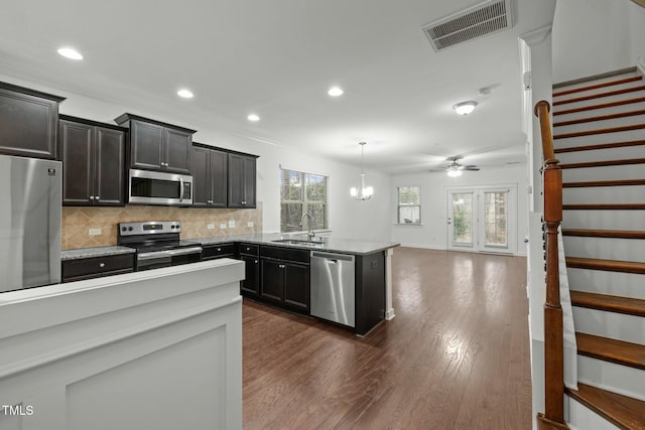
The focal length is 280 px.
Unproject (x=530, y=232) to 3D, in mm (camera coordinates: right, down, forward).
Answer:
(1523, 125, 2051)

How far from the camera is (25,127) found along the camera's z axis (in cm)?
260

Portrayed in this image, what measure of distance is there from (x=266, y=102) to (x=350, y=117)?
1290 mm

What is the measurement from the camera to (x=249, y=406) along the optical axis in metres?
1.94

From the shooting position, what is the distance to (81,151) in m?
3.10

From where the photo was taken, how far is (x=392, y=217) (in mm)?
10742

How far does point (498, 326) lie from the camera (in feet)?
10.6

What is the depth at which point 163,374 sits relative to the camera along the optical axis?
944 millimetres

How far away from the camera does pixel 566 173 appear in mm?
2637

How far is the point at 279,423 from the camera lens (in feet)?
5.86

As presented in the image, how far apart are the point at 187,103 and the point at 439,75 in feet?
10.4

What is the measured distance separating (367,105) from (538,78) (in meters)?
1.94

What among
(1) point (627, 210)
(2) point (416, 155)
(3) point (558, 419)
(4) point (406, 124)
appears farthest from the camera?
(2) point (416, 155)

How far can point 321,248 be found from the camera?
3359 millimetres

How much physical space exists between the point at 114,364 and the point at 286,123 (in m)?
4.26

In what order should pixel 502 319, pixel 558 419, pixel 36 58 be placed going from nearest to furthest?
pixel 558 419
pixel 36 58
pixel 502 319

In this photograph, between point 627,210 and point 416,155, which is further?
point 416,155

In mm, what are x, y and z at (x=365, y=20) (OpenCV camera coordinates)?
(330, -1497, 2156)

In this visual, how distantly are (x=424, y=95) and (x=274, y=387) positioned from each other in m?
3.53

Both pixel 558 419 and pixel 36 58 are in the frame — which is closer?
pixel 558 419

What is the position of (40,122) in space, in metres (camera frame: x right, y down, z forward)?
(-2.70, -0.89, 2.69)

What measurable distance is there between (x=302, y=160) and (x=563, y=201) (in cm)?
506

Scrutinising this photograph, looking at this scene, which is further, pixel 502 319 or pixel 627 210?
pixel 502 319
